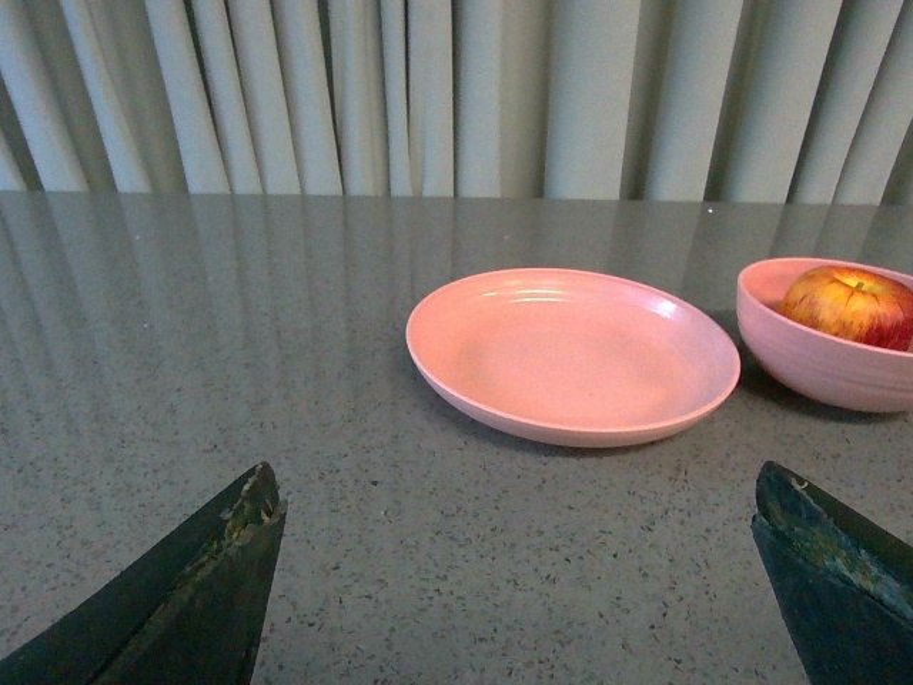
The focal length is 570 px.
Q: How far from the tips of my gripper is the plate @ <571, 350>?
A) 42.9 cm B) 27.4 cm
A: B
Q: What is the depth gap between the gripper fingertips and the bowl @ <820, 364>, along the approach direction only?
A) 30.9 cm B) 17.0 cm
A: B
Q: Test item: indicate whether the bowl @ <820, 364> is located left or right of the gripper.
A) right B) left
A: A
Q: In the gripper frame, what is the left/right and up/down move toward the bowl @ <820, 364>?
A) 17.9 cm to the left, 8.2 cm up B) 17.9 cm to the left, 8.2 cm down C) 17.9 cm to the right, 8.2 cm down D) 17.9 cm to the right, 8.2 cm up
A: C
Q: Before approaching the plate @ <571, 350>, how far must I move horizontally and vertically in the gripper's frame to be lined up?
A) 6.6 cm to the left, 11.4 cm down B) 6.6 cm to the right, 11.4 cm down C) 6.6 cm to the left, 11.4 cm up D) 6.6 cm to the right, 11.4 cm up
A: B
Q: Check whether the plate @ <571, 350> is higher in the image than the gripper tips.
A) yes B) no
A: A
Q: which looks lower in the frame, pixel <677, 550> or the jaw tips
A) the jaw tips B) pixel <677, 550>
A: B
